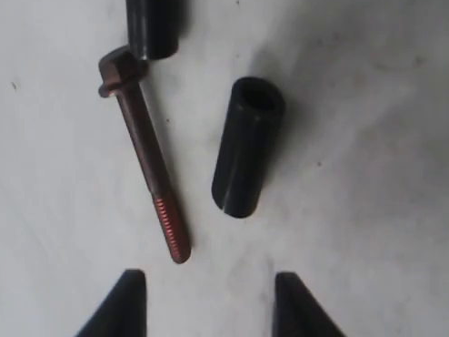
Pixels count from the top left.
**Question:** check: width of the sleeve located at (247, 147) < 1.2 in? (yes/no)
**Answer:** Yes.

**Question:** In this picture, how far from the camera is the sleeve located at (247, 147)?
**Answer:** 123 mm.

